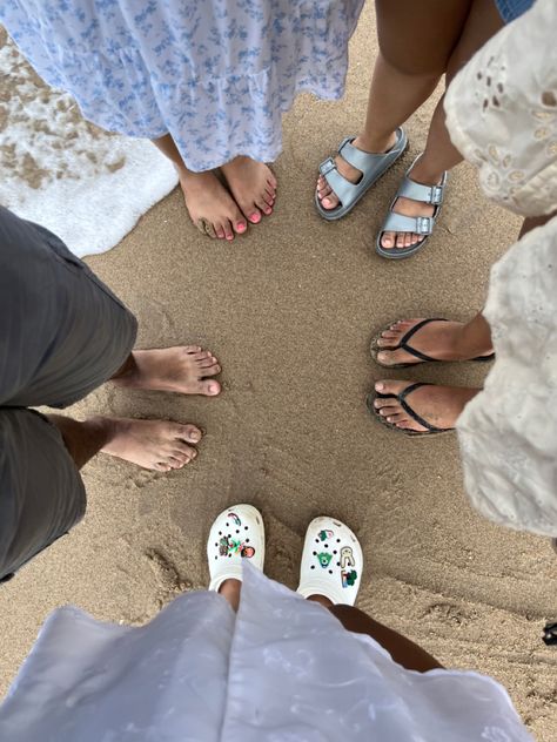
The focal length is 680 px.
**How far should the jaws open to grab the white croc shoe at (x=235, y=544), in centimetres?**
It's about 11.1 cm across.

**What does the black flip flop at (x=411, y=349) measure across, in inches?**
I'd put it at 3.1 in.

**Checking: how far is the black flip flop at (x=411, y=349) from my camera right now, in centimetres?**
The depth is 129.1 cm.

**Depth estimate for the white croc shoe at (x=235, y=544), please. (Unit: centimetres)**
I'd estimate 127.5 cm.

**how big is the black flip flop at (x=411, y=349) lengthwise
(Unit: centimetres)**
24.3 cm end to end.

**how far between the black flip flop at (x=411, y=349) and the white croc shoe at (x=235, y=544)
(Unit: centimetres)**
It's about 49.4 cm.

